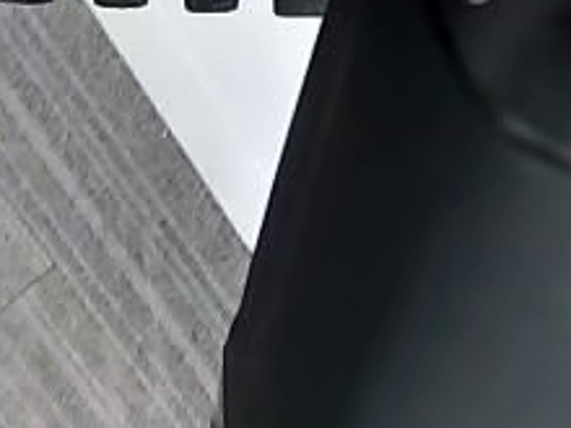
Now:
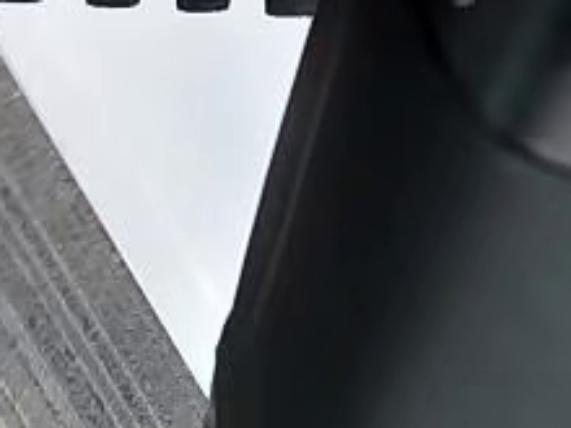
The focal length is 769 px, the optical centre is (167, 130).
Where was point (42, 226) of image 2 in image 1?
[196, 251]
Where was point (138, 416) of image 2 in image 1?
hidden
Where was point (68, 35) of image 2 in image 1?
[233, 91]
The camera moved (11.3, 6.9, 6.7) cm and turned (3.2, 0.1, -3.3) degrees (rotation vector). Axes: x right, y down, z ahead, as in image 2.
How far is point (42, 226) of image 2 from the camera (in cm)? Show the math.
Match in image 1: (196, 251)
Lens distortion: small
Without the rotation = (196, 251) rotated by (-3.2, -0.1, 3.3) degrees = (187, 297)
Shift in x = 187 − 42 = 145 px
Pixels from centre = 187 − 167 = 20 px
Depth = (focal length × move right − pixels from centre × move ahead) ÷ shift = (769 × 11.3 − 20 × 6.7) ÷ 145 = (8689.7 − 134) ÷ 145 = 8555.7 ÷ 145 = 59.0 cm
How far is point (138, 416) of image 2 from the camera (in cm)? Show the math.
Match in image 1: hidden, so can't triangulate
Estimated depth ≈ 60.6 cm
